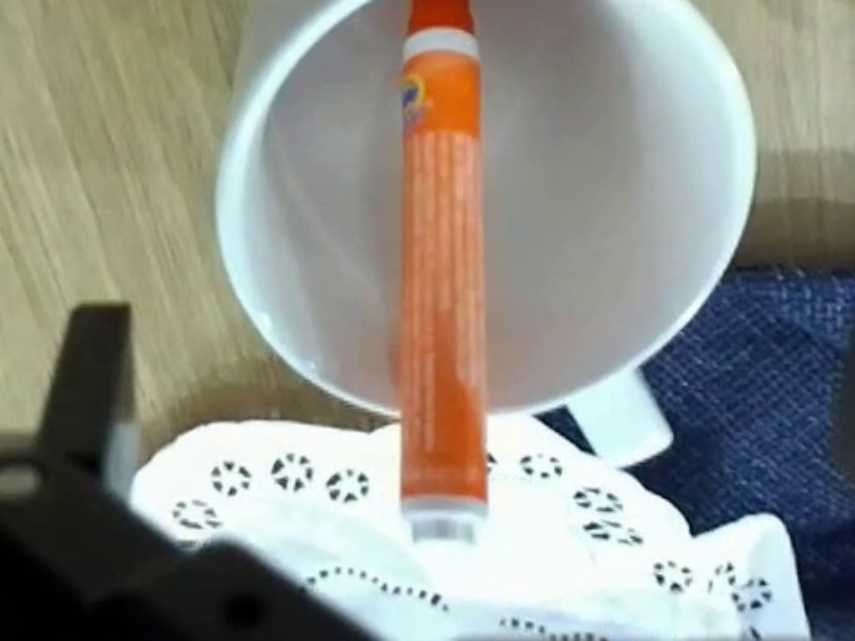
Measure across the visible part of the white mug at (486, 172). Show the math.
Physical size ≈ 9.7 cm
Endpoints: (234, 85), (729, 257)
Apparent size = sqrt((729 - 234)^2 + (257 - 85)^2) = 524 px
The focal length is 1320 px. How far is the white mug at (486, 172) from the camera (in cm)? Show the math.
Distance from the camera = focal length * physical size / apparent size = 1320 * 9.7 / 524 = 24.4 cm
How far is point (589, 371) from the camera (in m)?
0.25
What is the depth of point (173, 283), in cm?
33.6
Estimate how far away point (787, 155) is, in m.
0.33
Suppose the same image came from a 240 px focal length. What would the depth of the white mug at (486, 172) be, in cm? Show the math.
Distance from the camera = focal length * physical size / apparent size = 240 * 9.7 / 524 = 4.4 cm
